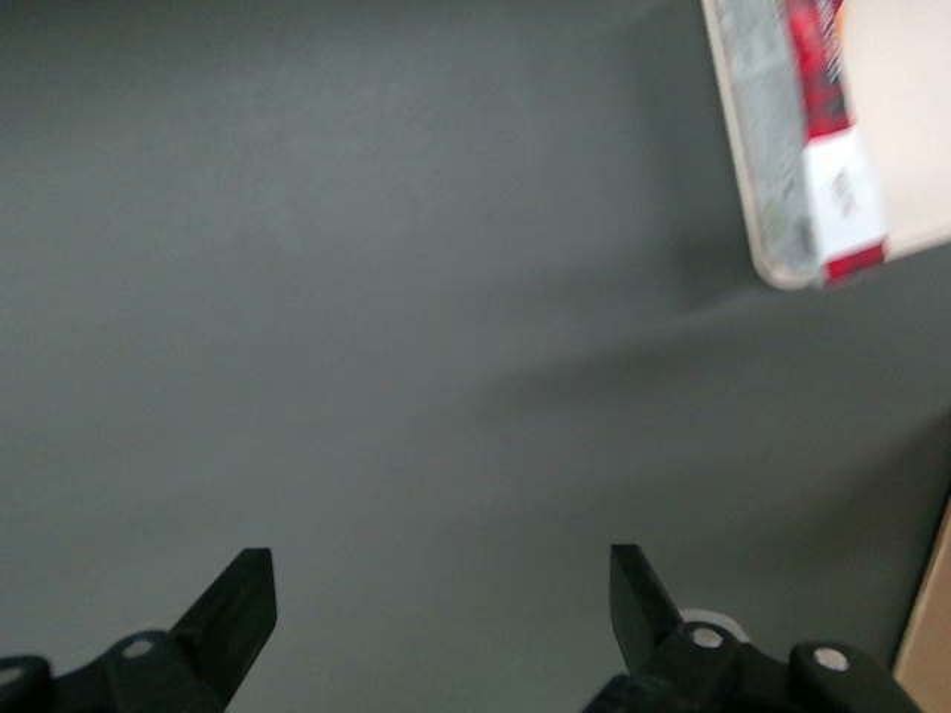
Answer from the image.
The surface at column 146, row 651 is 37.9 cm above the table.
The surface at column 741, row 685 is 38.3 cm above the table.
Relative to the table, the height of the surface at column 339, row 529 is 0.0 cm.
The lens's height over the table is 46.5 cm.
